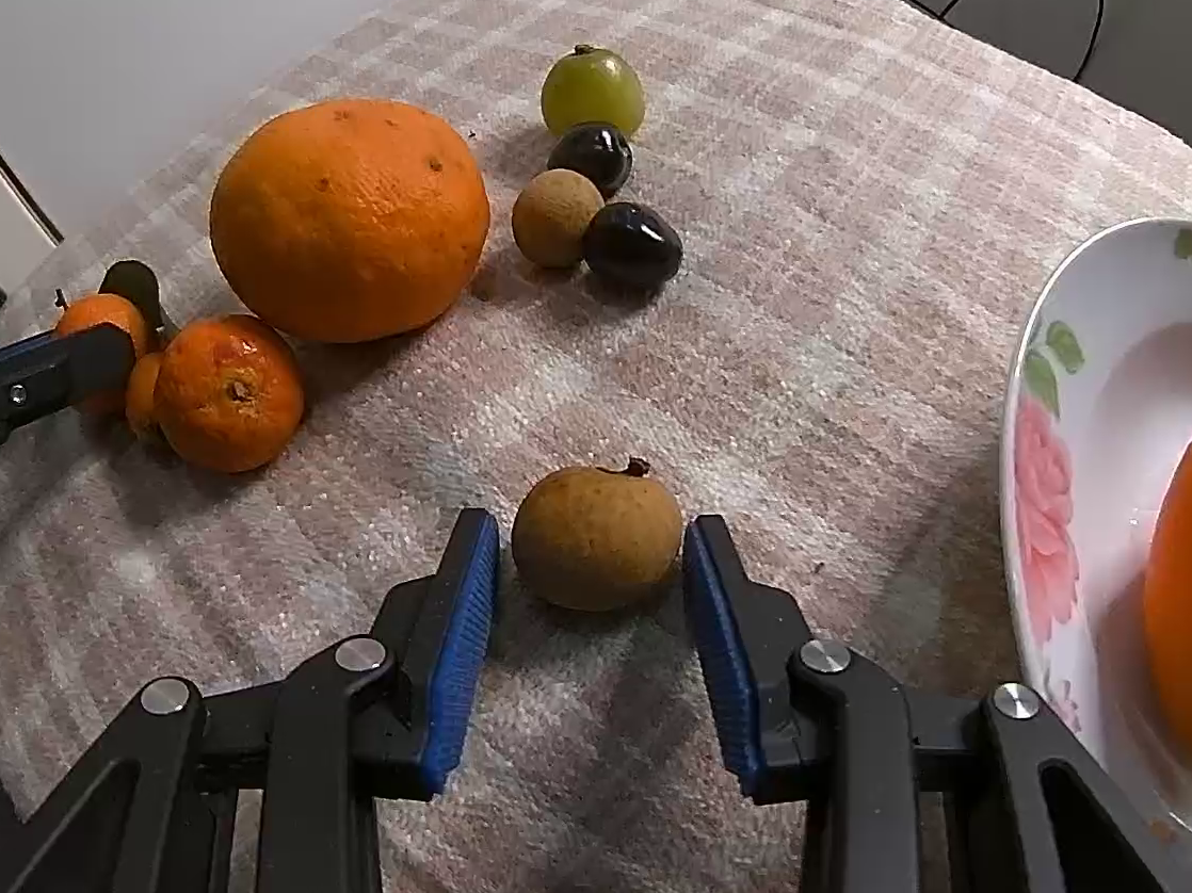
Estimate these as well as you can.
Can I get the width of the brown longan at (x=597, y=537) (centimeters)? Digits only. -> 3.1
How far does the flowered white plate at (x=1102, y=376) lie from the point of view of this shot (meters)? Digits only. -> 0.114
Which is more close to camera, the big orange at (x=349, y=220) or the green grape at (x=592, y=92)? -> big orange
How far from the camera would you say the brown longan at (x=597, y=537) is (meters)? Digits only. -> 0.110
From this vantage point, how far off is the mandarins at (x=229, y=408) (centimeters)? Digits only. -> 13.6
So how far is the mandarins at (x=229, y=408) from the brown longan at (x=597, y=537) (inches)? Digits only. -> 3.6
